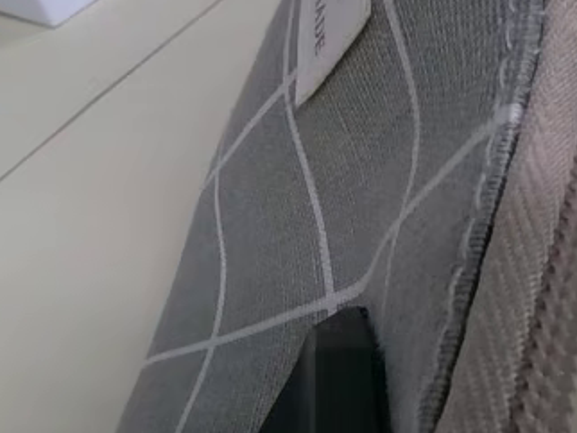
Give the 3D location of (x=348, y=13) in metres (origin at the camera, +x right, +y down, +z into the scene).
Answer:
(0.010, -0.035, 0.125)

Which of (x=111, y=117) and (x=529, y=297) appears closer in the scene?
(x=529, y=297)

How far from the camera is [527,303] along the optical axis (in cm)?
6.0

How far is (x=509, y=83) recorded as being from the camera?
7.6 cm

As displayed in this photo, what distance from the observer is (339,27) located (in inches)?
5.00

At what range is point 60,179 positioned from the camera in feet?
0.853

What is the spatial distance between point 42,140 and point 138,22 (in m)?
0.083

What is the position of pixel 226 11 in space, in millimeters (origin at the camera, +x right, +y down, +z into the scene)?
(-26, -88, 317)

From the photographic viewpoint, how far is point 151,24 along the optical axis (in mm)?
330

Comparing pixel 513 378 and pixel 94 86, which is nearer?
pixel 513 378

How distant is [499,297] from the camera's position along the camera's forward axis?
0.200 ft

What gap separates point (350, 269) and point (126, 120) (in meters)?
0.189

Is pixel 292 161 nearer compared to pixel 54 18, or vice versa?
pixel 292 161

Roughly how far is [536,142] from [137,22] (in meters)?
0.294

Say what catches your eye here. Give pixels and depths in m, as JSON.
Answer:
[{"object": "grid pouch", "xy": [332, 258], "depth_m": 0.112}]

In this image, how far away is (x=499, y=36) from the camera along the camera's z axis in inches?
3.20

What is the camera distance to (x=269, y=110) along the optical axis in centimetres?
15.3

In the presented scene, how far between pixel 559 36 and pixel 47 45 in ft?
1.021
